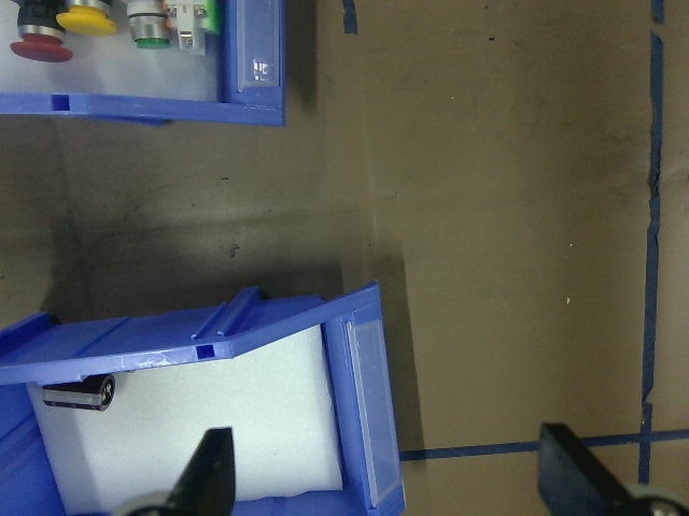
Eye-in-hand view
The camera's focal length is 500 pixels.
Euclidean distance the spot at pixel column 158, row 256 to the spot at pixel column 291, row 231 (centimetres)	11.7
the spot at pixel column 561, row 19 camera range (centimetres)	38.4
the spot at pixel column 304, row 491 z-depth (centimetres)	44.1
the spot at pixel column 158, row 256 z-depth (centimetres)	42.9
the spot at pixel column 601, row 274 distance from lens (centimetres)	42.3
